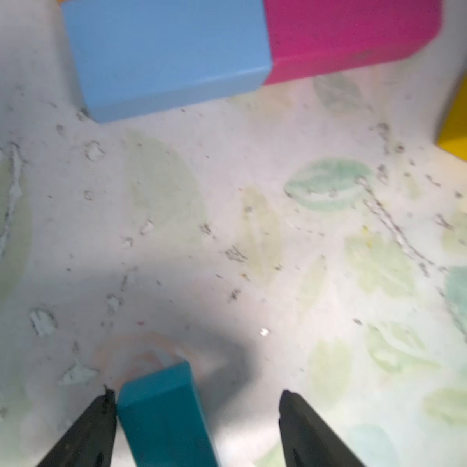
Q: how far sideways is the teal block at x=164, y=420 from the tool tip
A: left 12 mm
